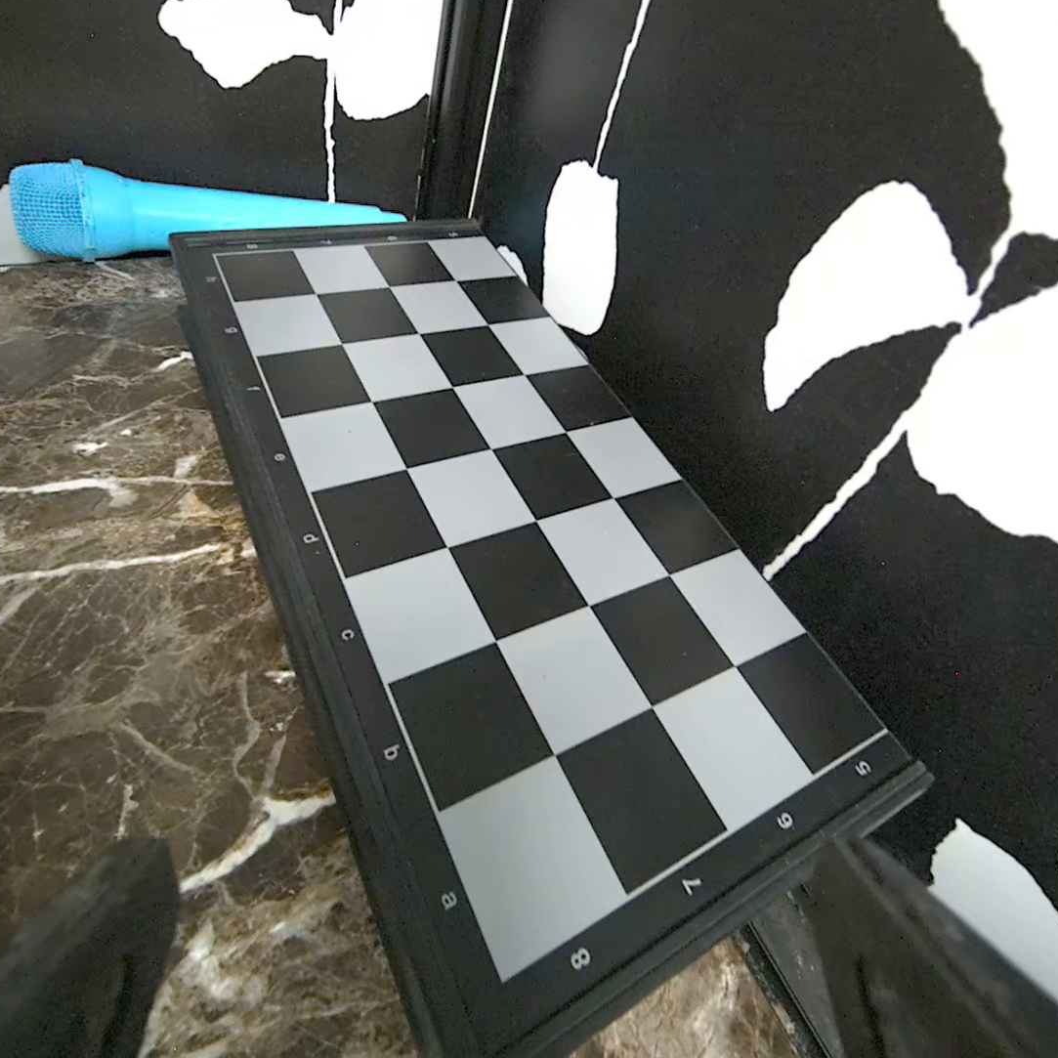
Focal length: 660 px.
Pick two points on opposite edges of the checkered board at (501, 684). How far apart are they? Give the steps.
Actual size ~ 30.9 cm
Edge pixels: (187, 294), (708, 941)
Size in the image = sqrt((708 - 187)**2 + (941 - 294)**2) = 831 px
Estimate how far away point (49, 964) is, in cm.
6.9
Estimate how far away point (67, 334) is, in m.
0.336
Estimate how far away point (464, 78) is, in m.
0.415
